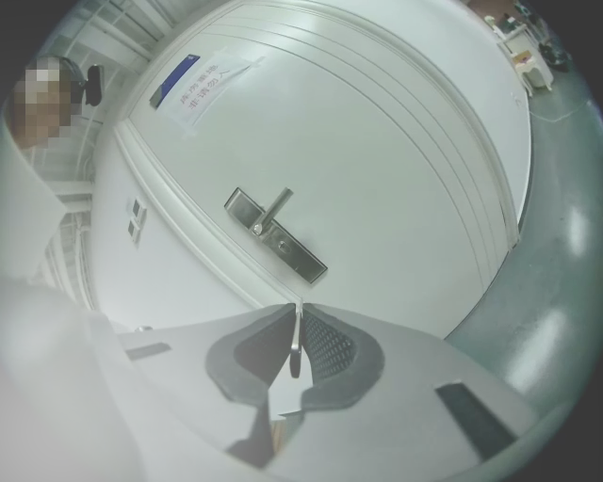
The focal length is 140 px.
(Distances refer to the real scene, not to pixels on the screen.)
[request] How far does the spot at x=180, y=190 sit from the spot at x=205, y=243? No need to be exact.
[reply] roughly 0.20 m
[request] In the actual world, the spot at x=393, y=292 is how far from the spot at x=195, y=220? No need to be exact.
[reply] roughly 0.66 m
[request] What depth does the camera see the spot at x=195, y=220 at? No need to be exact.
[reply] roughly 0.37 m
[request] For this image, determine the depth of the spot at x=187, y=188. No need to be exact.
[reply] roughly 0.37 m
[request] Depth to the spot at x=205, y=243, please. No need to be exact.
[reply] roughly 0.38 m
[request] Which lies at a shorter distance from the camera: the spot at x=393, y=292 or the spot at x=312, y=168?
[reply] the spot at x=312, y=168
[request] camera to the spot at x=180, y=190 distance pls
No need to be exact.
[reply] roughly 0.37 m
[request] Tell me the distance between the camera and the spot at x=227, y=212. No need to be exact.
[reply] roughly 0.38 m
